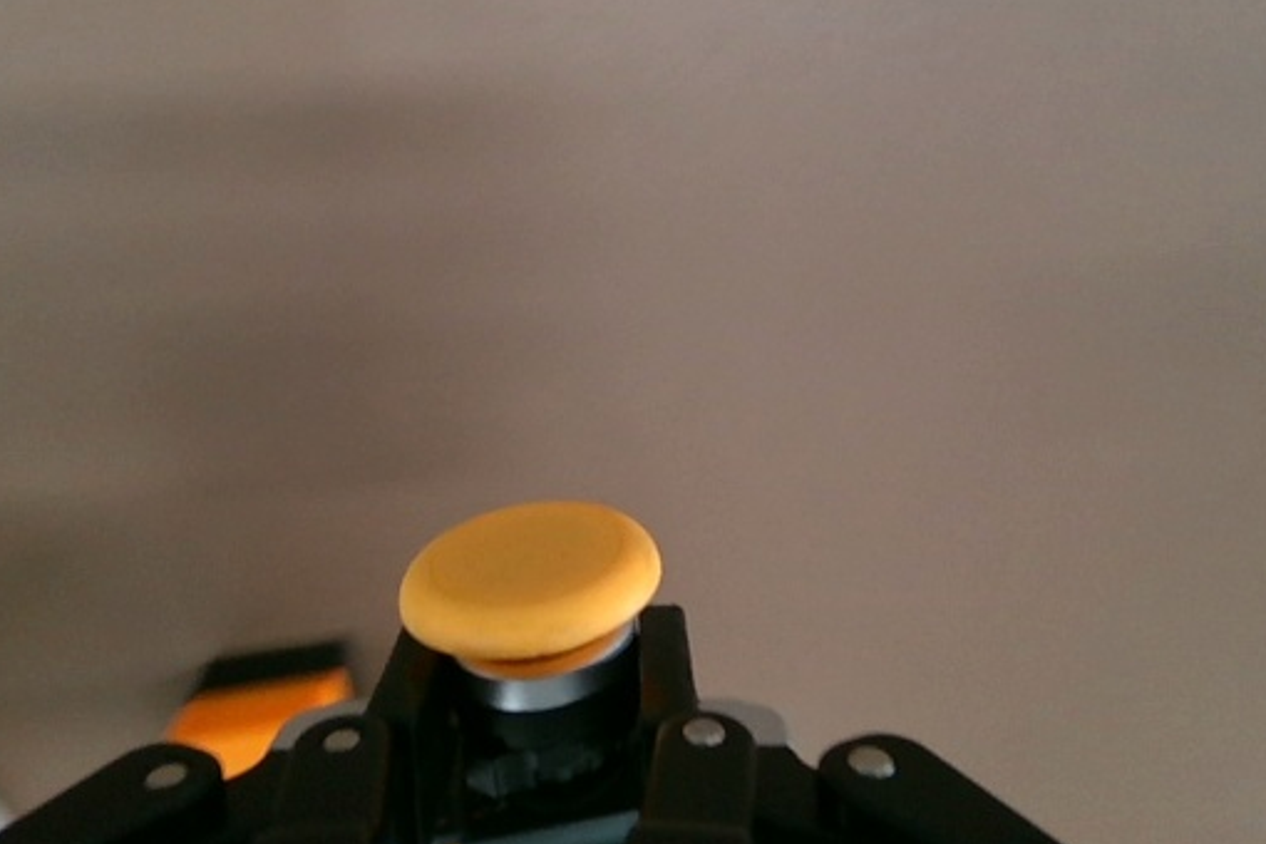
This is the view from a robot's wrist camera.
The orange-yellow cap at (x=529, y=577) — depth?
13.9cm
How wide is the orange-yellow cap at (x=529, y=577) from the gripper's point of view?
3.7cm
